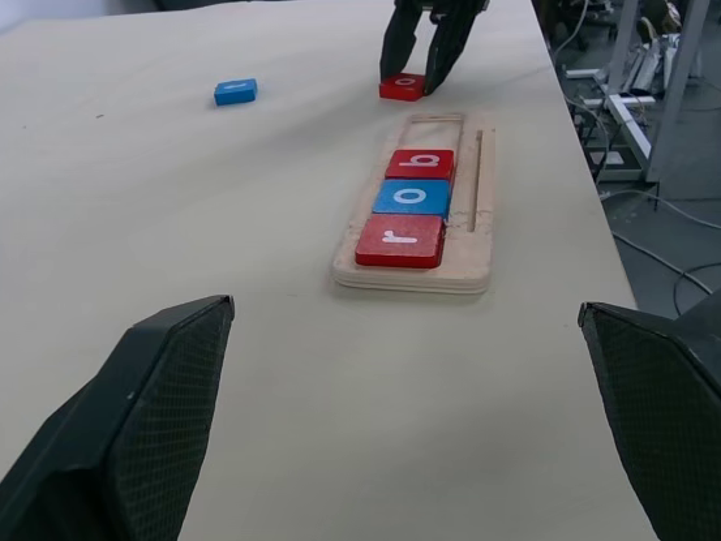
Seen from the camera, the surface at (424, 261) lies at a depth of 19.0 cm.
Of the surface at (489, 317) and the surface at (90, 415), the one farther from the camera is the surface at (489, 317).
Relative to the camera, the surface at (695, 385) sits at a depth of 6.5 cm.
Of the surface at (154, 378) and the surface at (399, 41), the more distant from the viewpoint is the surface at (399, 41).
A string stretched from the surface at (90, 415) to the surface at (489, 317) would measure 13.9 cm.
In this image, the depth of the surface at (406, 93) is roughly 34.8 cm.
